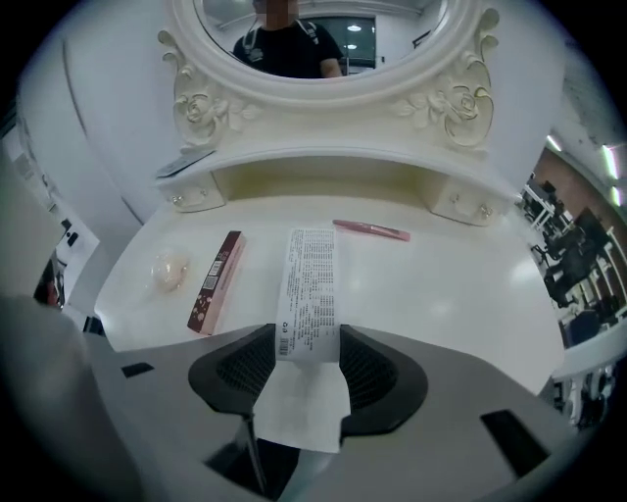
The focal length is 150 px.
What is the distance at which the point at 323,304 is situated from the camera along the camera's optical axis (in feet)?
0.350

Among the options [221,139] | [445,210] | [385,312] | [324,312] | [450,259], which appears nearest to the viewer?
[324,312]

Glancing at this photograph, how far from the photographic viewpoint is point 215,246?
196mm

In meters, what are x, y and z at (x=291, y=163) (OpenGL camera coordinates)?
(-0.043, 0.185, -0.281)

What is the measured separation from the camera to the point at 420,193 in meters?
0.242

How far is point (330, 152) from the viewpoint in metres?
0.168

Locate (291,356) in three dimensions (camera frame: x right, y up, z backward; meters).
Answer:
(-0.015, -0.076, -0.094)

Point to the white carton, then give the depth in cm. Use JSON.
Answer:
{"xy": [311, 280], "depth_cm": 11.4}

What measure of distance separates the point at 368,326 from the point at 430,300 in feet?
0.247

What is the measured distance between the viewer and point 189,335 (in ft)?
0.388

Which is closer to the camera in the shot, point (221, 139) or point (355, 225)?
point (355, 225)

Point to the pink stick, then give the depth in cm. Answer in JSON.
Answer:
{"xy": [370, 229], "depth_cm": 18.9}

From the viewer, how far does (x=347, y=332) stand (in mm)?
87

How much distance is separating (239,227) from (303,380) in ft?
0.704

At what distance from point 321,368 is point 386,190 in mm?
298

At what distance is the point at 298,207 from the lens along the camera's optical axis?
239 mm

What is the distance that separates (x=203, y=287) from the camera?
13.3 centimetres

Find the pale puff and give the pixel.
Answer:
[170,269]

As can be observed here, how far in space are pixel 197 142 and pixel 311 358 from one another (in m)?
0.453

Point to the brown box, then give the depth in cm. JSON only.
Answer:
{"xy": [216, 280], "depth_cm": 13.7}

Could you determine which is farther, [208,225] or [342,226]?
[208,225]
